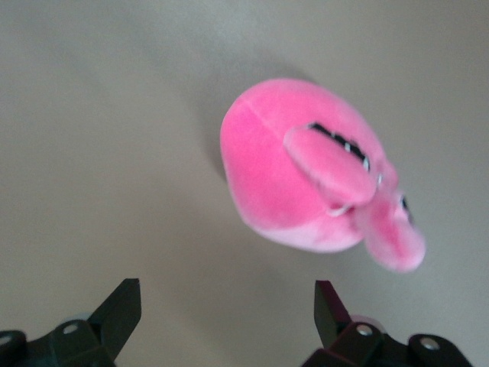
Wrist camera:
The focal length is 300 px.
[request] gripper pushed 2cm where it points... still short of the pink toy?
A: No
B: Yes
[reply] A
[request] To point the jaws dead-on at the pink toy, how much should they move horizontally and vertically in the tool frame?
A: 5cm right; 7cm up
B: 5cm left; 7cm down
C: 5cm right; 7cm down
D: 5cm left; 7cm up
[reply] A
